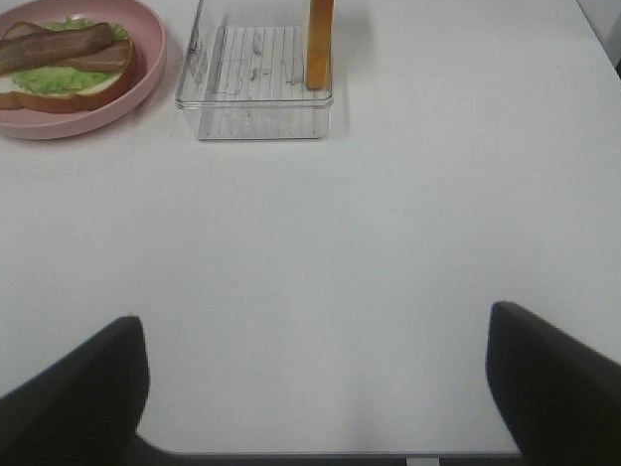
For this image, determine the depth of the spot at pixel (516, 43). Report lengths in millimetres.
approximately 517 millimeters
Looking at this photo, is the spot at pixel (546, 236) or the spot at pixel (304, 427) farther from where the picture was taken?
the spot at pixel (546, 236)
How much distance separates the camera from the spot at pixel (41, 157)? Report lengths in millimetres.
approximately 444 millimeters
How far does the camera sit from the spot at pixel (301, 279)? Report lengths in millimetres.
approximately 370 millimeters
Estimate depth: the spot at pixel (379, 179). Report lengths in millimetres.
approximately 422 millimeters
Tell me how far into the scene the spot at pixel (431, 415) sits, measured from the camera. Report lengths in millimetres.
approximately 316 millimeters
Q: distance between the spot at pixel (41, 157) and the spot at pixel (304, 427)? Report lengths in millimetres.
approximately 328 millimeters
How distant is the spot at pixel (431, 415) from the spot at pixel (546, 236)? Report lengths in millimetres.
approximately 168 millimeters
